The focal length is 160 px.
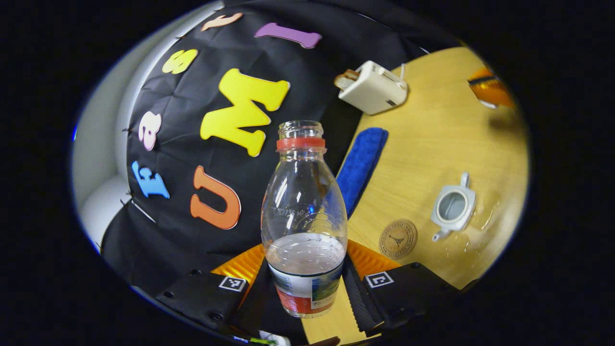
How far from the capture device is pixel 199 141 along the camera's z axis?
0.506m

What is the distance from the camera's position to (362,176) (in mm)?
400

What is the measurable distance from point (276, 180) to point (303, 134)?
0.037 meters

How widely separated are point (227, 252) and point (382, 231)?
743 mm

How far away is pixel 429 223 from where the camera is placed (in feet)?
0.591

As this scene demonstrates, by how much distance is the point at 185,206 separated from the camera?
56.9 cm

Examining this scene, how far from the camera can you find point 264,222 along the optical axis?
0.094m

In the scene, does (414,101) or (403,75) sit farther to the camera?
(403,75)

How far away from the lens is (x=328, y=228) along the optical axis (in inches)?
3.44

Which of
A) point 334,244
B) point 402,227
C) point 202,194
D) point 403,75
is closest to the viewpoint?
point 334,244

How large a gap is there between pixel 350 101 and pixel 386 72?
18.3 cm

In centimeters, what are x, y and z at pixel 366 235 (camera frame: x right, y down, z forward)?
(13.8, 15.6, 31.0)

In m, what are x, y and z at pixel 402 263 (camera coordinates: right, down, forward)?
(0.165, 0.172, 0.185)

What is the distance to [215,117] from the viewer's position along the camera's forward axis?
48.0cm

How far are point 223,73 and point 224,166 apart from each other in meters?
0.453

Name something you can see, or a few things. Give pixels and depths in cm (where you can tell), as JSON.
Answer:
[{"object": "water bottle", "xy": [304, 226]}, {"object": "teapot", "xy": [452, 206]}, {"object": "coaster", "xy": [398, 239], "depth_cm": 22.2}]

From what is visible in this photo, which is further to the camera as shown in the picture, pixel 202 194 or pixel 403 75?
pixel 202 194

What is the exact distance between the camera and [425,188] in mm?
220
